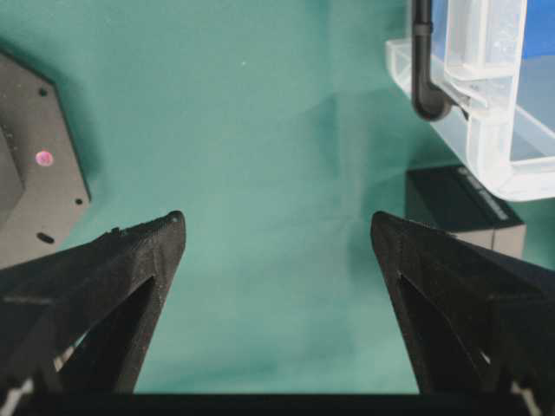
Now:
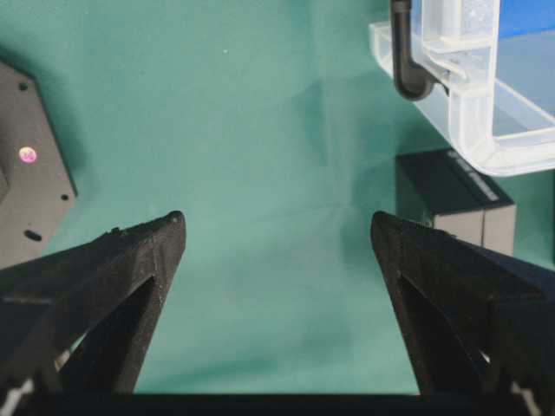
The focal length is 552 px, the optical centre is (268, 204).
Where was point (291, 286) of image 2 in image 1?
[298, 294]
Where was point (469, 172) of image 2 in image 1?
[479, 190]
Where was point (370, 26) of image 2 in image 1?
[387, 43]
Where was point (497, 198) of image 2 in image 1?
[507, 217]
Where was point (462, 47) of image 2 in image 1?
[484, 75]
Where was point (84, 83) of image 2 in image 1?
[102, 90]
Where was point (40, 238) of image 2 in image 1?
[52, 241]
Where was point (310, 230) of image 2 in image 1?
[318, 241]
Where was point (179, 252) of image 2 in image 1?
on the gripper
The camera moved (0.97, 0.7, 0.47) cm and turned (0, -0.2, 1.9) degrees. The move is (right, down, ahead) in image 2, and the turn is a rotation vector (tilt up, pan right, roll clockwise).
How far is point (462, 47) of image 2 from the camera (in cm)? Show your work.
In image 1: (484, 75)
Lens distortion: small
Corrected for the turn = (484, 75) rotated by (0, 0.2, -1.9) degrees = (482, 68)
Parallax in y = 68 - 47 = 21 px
Pixels from centre = 68 - 204 = -136 px
Depth = (focal length × move down - pixels from centre × move ahead) / parallax = (552 × 0.7 - (-136) × 0.47) / 21 = (386.4 - (-63.92)) / 21 = 450.32 / 21 = 21.4 cm
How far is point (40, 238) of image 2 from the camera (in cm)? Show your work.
In image 1: (52, 241)
Lens distortion: small
Corrected for the turn = (52, 241) rotated by (0, 0.2, -1.9) degrees = (56, 248)
Parallax in x = 56 - 40 = 16 px
Pixels from centre = 56 - 268 = -212 px
Depth = (focal length × move right - pixels from centre × move ahead) / parallax = (552 × 0.97 - (-212) × 0.47) / 16 = (535.44 - (-99.64)) / 16 = 635.08 / 16 = 39.7 cm
